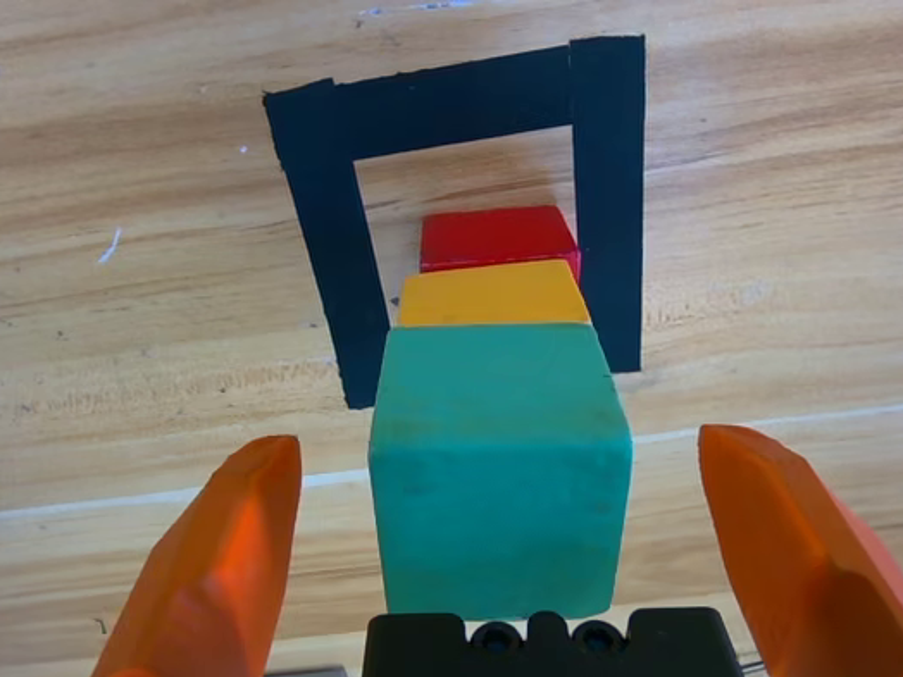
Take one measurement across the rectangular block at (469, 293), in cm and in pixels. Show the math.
True size ≈ 3.9 cm
Edge pixels: (401, 296), (577, 290)
Apparent size = √((577 - 401)² + (296 - 290)²) = 176 px
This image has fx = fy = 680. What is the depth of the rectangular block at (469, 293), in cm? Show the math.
Distance from the camera = focal length · true size / apparent size = 680 · 3.9 / 176 = 15.1 cm
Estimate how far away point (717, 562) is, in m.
0.285
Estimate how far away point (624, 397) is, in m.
0.238
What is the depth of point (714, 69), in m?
0.180
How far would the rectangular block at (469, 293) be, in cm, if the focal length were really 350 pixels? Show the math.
Distance from the camera = focal length · true size / apparent size = 350 · 3.9 / 176 = 7.8 cm
